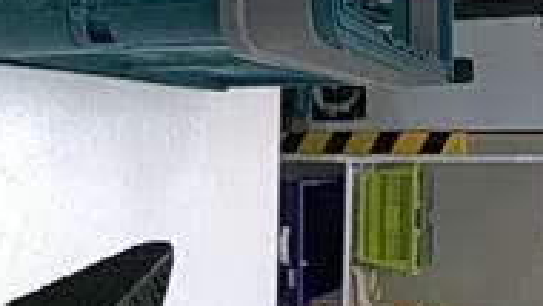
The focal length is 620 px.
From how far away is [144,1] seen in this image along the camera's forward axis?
13.19 inches

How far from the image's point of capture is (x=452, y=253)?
220.8 centimetres

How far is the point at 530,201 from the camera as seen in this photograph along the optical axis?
2083 mm

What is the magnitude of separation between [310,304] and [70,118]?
5.525 ft

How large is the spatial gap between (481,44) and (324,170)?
75.3 cm

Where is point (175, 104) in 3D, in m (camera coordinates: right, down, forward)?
(-0.083, -0.045, 0.598)

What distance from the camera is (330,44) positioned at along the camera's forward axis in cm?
30.0

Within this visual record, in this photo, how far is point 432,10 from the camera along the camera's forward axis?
54.8 centimetres

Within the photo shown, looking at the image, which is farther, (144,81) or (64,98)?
(144,81)

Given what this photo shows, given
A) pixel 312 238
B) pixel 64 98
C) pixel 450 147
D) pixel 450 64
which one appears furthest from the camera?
pixel 450 147

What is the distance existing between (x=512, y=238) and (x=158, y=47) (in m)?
2.020

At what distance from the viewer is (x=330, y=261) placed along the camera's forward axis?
6.845 feet

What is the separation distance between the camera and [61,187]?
1.578ft

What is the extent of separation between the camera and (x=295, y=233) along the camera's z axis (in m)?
1.873

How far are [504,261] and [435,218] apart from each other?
0.288 m

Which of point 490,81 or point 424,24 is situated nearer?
point 424,24

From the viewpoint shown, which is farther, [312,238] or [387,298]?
[387,298]

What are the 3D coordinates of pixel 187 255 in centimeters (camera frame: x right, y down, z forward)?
(-7.3, 9.4, 62.2)

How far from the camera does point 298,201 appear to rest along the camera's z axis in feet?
6.127

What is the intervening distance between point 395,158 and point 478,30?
636 mm

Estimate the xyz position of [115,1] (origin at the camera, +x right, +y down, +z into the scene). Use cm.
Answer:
(-7.9, -8.0, 34.5)

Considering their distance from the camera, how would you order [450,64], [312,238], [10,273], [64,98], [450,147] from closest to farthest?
[10,273] → [64,98] → [450,64] → [312,238] → [450,147]

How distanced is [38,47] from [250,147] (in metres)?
0.374
